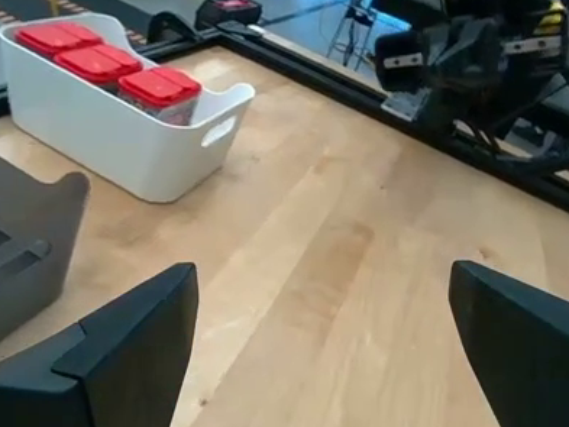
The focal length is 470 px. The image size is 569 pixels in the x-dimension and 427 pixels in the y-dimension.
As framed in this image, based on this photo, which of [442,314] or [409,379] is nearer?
[409,379]

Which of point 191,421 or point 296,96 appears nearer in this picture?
point 191,421

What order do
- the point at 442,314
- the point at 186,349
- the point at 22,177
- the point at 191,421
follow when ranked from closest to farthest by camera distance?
the point at 186,349 → the point at 191,421 → the point at 22,177 → the point at 442,314

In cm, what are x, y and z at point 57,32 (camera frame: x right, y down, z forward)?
(-19.6, -15.6, 39.5)

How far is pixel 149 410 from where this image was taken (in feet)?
0.268

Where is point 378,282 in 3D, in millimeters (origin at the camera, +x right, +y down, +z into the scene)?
(81, 60, 407)

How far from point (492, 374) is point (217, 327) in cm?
24.5

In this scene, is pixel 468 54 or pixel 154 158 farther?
pixel 468 54

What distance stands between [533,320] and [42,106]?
15.99 inches

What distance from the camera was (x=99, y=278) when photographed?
1.029 ft

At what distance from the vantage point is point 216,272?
35.4 centimetres

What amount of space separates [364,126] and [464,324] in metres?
0.592

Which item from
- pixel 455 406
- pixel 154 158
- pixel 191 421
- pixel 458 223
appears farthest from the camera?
pixel 458 223

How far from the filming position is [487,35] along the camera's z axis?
43.3cm

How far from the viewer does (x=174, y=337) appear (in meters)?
0.093

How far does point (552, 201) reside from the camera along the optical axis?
0.670 meters

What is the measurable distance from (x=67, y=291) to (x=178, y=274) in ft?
0.775

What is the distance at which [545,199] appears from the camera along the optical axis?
672 mm

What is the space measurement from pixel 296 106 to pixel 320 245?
28.7cm

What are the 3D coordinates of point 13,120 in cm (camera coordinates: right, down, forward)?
(-24.8, -8.5, 41.9)

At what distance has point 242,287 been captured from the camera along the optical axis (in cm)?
35.0

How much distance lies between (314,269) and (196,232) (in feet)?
0.338

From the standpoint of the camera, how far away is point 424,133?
2.256 ft
